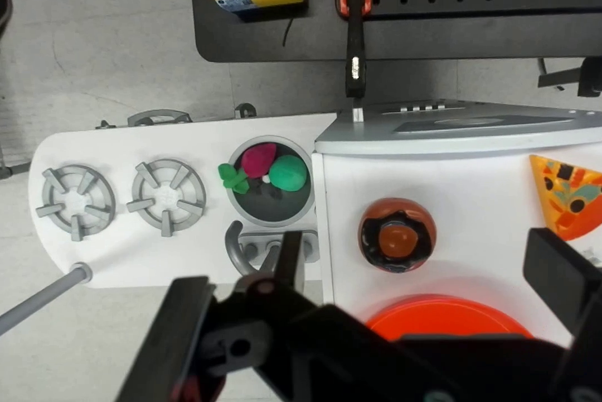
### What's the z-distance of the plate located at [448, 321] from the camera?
about 34.0 cm

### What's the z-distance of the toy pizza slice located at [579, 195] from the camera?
about 29.9 cm

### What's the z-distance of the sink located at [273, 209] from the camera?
about 75.8 cm

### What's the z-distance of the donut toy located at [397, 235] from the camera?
about 30.8 cm

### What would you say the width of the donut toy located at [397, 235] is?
about 5.8 cm

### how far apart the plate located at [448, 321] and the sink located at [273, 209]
about 47.7 cm

